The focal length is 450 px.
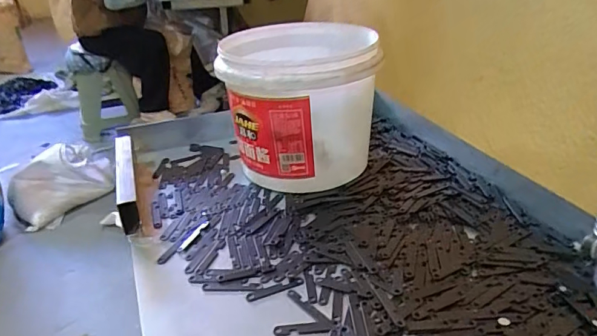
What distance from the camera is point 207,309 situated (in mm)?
365

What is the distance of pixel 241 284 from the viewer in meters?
0.389

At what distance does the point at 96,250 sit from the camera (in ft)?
5.704

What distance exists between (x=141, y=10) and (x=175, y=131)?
157.4cm

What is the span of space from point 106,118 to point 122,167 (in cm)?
242.0

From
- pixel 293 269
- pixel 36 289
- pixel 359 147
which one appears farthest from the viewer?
pixel 36 289

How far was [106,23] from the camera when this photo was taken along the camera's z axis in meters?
2.265

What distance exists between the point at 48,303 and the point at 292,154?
140.6 cm

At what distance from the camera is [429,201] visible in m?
0.484

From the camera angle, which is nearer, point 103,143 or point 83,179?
point 83,179

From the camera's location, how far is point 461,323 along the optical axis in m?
0.341

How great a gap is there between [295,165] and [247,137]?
0.064 meters

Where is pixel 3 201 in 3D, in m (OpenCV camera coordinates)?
(-1.177, 0.132, 1.778)

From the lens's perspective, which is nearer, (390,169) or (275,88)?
(275,88)

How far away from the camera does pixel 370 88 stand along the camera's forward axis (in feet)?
1.590

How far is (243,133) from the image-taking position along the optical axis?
50.8 cm

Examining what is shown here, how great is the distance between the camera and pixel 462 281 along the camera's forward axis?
382 mm

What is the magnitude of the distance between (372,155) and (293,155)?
0.143 metres

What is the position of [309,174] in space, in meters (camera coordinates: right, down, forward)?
(0.013, 0.008, 0.502)

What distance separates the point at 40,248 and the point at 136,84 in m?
1.023

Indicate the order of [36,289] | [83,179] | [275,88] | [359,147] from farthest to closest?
[83,179], [36,289], [359,147], [275,88]

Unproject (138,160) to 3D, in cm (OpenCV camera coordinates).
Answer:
(-22.0, -1.0, 61.6)

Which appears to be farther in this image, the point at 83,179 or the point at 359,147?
the point at 83,179
